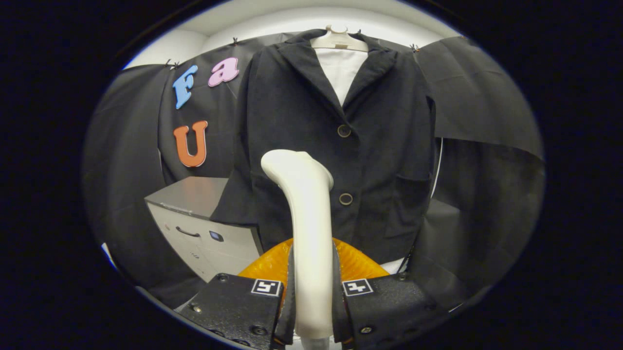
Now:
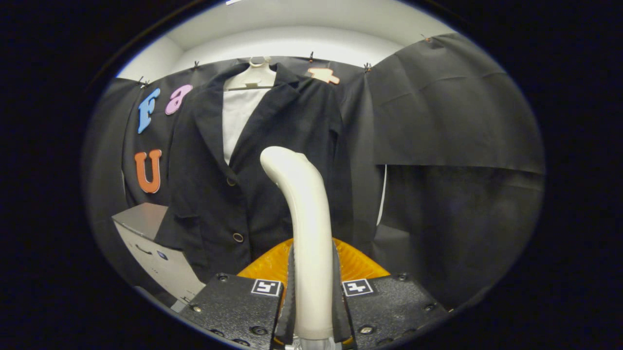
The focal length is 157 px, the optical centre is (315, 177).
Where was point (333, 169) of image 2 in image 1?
[430, 131]
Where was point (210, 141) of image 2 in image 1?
[322, 87]
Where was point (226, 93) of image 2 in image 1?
[317, 50]
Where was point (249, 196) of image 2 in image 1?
[367, 148]
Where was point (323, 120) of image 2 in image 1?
[419, 87]
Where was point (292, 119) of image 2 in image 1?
[396, 81]
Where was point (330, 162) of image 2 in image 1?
[430, 124]
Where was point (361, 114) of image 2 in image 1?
hidden
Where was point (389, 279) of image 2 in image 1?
on the gripper
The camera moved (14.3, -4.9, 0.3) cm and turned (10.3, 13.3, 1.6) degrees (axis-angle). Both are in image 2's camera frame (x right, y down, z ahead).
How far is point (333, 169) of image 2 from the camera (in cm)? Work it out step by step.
Same point in image 1: (430, 131)
Lens distortion: too large to triangulate
Depth ~ 32.1 cm
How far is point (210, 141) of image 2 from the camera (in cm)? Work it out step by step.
Same point in image 1: (322, 87)
Lens distortion: too large to triangulate
Depth ~ 22.9 cm
